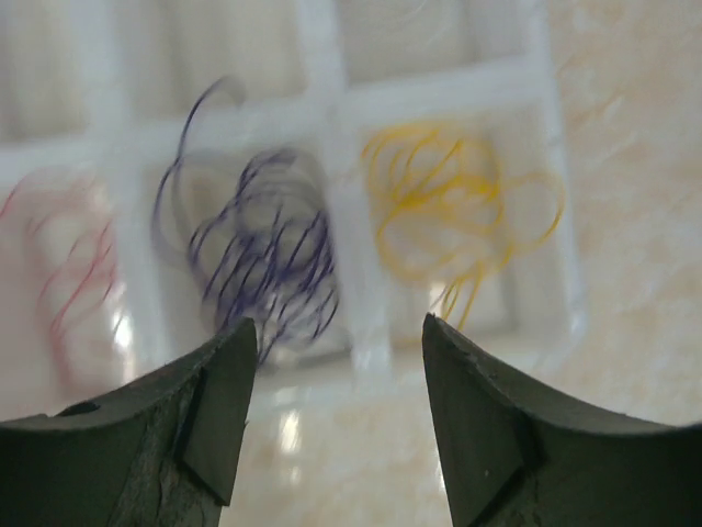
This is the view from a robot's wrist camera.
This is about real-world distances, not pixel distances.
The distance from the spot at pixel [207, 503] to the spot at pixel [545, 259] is twenty-two centimetres.
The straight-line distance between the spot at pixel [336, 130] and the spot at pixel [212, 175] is eight centimetres.
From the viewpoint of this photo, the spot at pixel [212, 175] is twenty-five centimetres away.
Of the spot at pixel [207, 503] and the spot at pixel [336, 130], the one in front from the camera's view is the spot at pixel [207, 503].
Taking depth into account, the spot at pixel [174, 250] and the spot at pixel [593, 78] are thirty-one centimetres apart.
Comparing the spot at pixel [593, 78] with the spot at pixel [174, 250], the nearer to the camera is the spot at pixel [174, 250].
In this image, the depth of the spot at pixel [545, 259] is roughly twenty-five centimetres.
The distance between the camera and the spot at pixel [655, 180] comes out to thirty-one centimetres.
